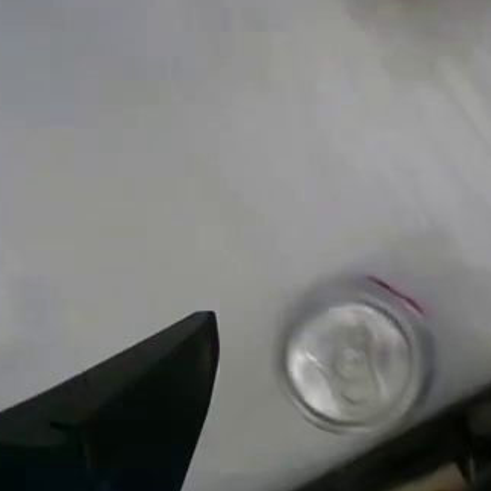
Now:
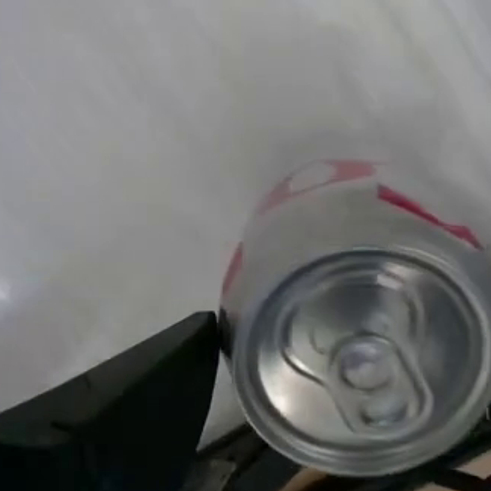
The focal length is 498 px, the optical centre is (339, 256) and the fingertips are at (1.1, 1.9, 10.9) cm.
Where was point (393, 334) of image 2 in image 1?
[372, 349]
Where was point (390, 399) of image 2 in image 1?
[361, 389]
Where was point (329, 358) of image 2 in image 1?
[331, 359]
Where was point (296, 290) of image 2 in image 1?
[319, 322]
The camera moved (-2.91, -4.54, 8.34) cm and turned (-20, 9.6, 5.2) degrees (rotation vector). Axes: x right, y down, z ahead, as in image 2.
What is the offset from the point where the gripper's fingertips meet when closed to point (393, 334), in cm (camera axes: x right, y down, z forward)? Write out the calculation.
Same point in image 1: (372, 349)
Lens distortion: small
Corrected for the turn = (372, 349) rotated by (20, -9.6, -5.2) degrees = (288, 174)
Shift in y = 174 − 334 = -160 px
Pixels from centre = 174 − 256 = -82 px
Depth = (focal length × move down − pixels from centre × move ahead) ÷ shift = (498 × (-4.54) − (-82) × 8.34) ÷ (-160) = (-2260.92 − (-683.88)) ÷ (-160) = -1577.04 ÷ (-160) = 9.9 cm
Right of the camera = (x − centre x) × depth ÷ focal length = (393 − 339) × 9.9 ÷ 498 = 1.1 cm
Down from the camera = (y − centre y) × depth ÷ focal length = (334 − 256) × 9.9 ÷ 498 = 1.6 cm
Offset = (right, down, depth) − fingertips = (1.1, 1.6, 9.9) − (1.1, 1.9, 10.9) = (0.0, -0.3, -1.0) cm
If I closed now, would that point be between the fingertips? yes
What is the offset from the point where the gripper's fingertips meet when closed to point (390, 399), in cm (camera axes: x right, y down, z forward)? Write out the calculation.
Same point in image 1: (361, 389)
Lens distortion: small
Corrected for the turn = (361, 389) rotated by (20, -9.6, -5.2) degrees = (281, 213)
Shift in y = 213 − 399 = -186 px
Pixels from centre = 213 − 256 = -43 px
Depth = (focal length × move down − pixels from centre × move ahead) ÷ shift = (498 × (-4.54) − (-43) × 8.34) ÷ (-186) = (-2260.92 − (-358.62)) ÷ (-186) = -1902.3 ÷ (-186) = 10.2 cm
Right of the camera = (x − centre x) × depth ÷ focal length = (390 − 339) × 10.2 ÷ 498 = 1.0 cm
Down from the camera = (y − centre y) × depth ÷ focal length = (399 − 256) × 10.2 ÷ 498 = 2.9 cm
Offset = (right, down, depth) − fingertips = (1.0, 2.9, 10.2) − (1.1, 1.9, 10.9) = (-0.1, 1.0, -0.7) cm
If I closed now, would that point be between the fingertips? yes
